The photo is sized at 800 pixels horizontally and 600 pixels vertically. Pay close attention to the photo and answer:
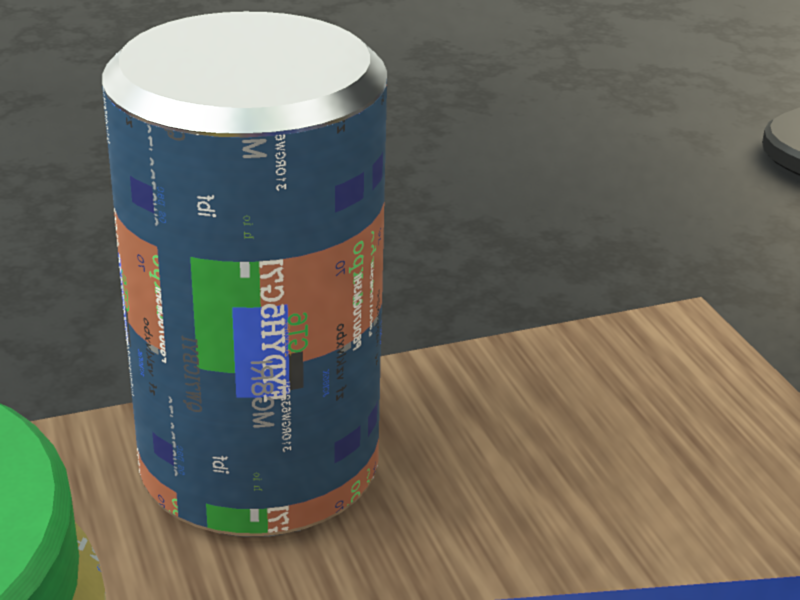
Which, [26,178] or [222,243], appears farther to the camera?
[26,178]

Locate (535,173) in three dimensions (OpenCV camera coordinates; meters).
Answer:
(0.054, -0.050, 0.544)

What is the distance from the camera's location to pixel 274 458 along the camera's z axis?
1.118 ft

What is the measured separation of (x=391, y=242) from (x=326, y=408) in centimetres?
16.3

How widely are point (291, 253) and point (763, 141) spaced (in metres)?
0.314

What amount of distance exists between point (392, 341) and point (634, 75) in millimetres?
249

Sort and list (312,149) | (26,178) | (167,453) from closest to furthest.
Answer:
(312,149) → (167,453) → (26,178)

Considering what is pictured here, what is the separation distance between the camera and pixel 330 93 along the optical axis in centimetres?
30.2

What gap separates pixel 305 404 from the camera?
0.335 metres

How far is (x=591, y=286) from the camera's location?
473 millimetres

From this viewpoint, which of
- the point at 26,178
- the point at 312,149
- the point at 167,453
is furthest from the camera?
the point at 26,178

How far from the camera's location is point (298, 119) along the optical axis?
296 mm

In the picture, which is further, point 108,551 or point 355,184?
point 108,551

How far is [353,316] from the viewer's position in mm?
333

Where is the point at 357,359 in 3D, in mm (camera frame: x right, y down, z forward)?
(-11, 15, 341)

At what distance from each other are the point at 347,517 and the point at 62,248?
0.176m

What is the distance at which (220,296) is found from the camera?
0.315 meters

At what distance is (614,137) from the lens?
0.574 meters

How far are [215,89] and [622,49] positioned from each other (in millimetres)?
392

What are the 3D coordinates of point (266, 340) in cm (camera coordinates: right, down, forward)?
(-3.1, 0.9, 32.2)

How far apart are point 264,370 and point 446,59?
0.345 metres

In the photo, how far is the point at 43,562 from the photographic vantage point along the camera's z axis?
17.4cm

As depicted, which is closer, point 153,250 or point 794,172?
point 153,250
